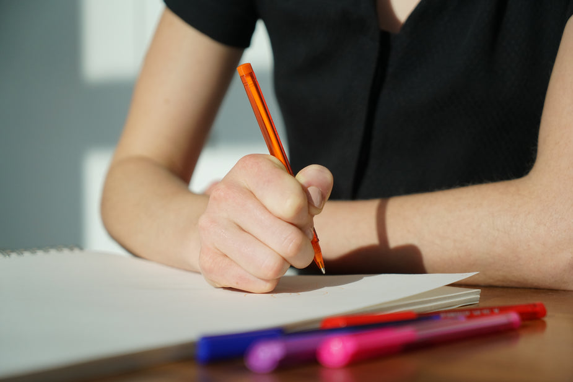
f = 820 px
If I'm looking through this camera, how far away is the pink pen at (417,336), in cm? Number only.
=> 42.4
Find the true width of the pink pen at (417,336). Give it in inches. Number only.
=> 0.4
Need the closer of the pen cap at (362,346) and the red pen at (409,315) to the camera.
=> pen cap
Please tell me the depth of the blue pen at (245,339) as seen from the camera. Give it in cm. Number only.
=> 40.7
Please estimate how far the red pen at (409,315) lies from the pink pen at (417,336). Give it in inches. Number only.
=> 1.4
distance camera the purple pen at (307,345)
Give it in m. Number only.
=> 0.389
